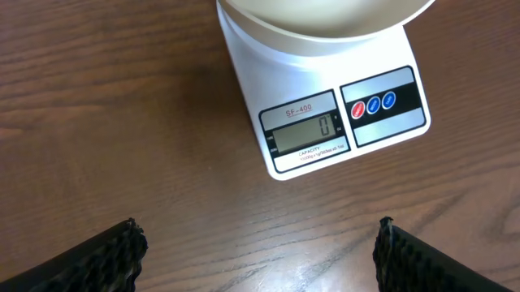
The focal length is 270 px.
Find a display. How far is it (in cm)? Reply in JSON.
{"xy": [311, 130], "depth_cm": 22.3}
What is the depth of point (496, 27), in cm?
25.7
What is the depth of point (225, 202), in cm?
23.4
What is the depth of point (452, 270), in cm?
6.6
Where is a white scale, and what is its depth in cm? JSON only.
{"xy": [338, 105], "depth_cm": 22.4}
